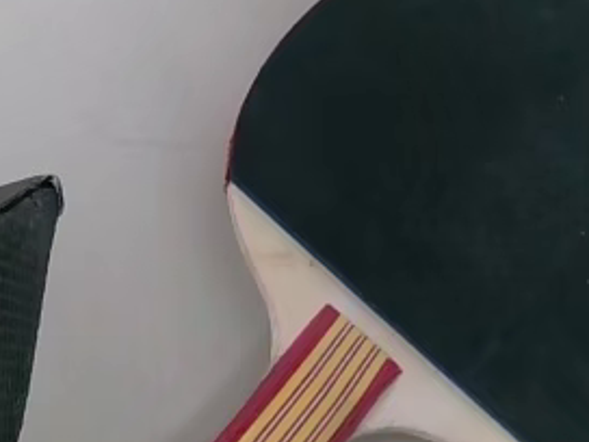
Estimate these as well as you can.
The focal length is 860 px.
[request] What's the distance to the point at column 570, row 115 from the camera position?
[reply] 241 mm
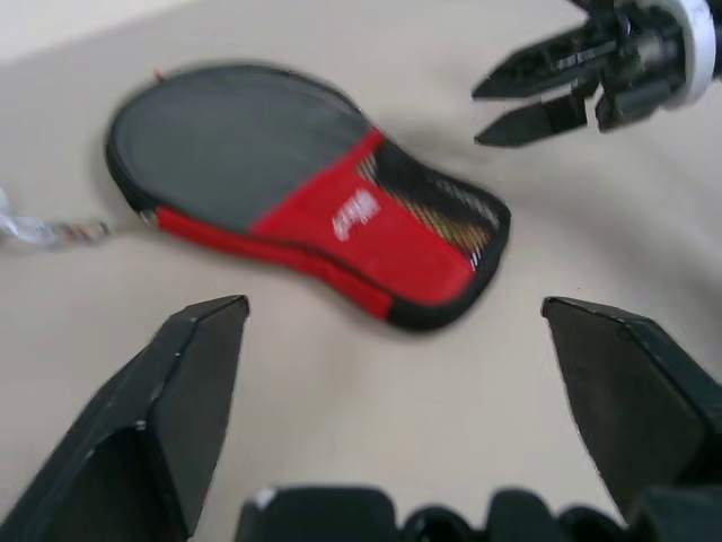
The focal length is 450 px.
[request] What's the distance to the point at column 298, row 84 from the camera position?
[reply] 346 mm
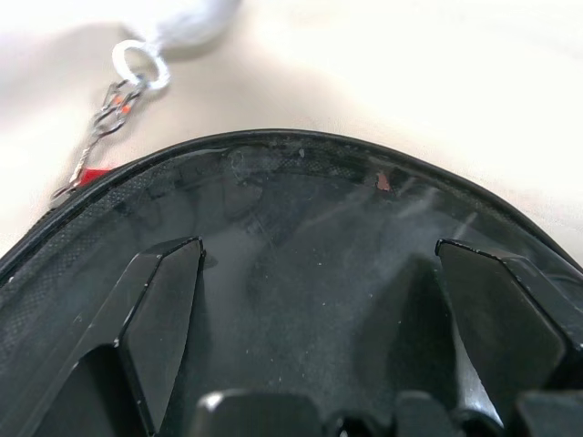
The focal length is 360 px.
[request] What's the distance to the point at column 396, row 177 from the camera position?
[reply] 121 mm
